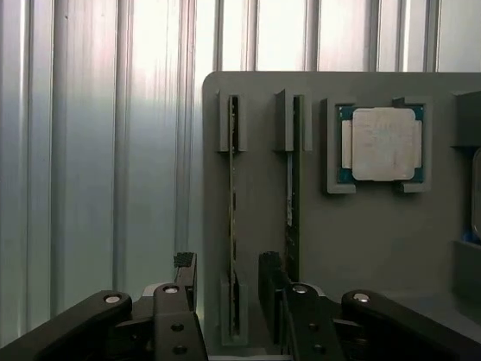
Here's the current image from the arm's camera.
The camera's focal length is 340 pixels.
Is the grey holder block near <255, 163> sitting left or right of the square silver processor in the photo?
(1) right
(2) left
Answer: 2
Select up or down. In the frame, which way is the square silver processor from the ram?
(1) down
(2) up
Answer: 2
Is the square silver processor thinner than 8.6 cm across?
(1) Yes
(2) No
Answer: 1
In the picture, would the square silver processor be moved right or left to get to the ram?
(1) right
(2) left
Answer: 2
